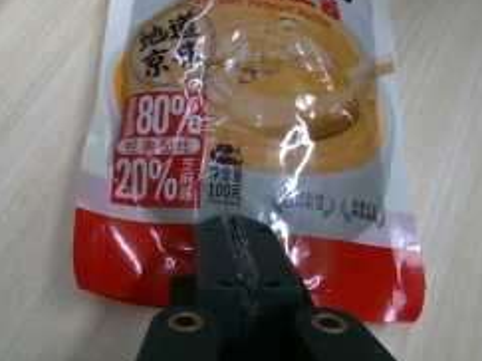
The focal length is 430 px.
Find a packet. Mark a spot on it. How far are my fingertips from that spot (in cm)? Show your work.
Where the fingertips would meet: pixel (229, 254), depth ≈ 11.4 cm
Packet: pixel (246, 123), depth ≈ 10.9 cm
Forward = object depth - fingertip depth = 10.9 - 11.4 = -0.5 cm
Right of the fingertips ≈ 0.4 cm
Down from the fingertips ≈ -3.3 cm
Total distance = √(forward² + right² + down²) = √((-0.5)² + 0.4² + (-3.3)²) = 3.4 cm
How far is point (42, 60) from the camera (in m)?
0.125
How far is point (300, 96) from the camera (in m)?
0.112
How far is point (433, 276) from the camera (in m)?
0.125
